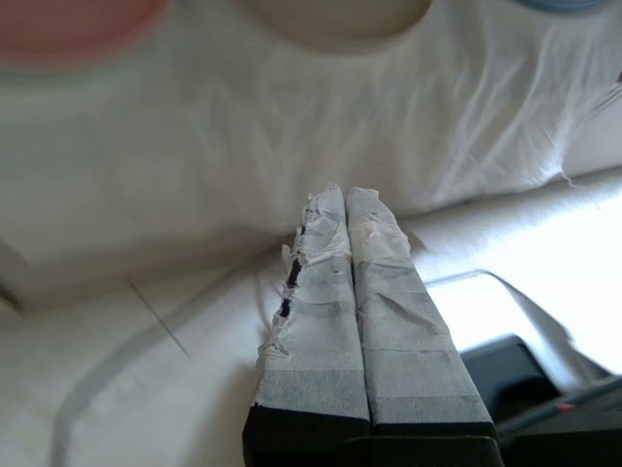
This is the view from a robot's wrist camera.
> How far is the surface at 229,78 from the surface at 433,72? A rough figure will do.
8in
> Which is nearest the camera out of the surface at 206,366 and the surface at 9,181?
The surface at 9,181
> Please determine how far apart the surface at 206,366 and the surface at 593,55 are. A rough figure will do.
27in
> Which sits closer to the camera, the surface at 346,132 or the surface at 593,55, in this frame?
The surface at 346,132
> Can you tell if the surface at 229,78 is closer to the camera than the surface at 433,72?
Yes
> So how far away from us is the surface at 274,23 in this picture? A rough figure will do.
16in
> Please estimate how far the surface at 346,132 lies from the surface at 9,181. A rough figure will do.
12in
